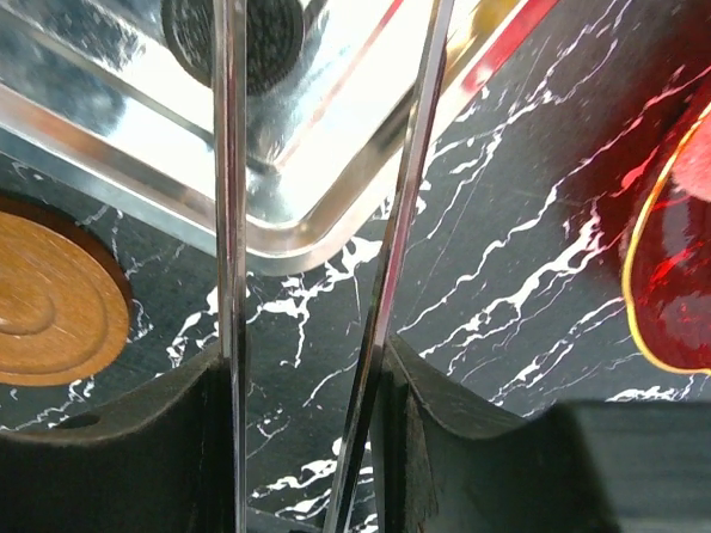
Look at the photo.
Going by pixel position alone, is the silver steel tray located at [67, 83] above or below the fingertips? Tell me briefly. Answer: The silver steel tray located at [67, 83] appears above the fingertips in the photo.
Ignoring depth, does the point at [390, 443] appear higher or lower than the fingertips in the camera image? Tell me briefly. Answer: In the camera image, the point at [390, 443] appears lower than the fingertips.
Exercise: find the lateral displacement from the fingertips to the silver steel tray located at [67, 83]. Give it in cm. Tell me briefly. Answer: Roughly 8.6 centimetres to the left for the silver steel tray located at [67, 83].
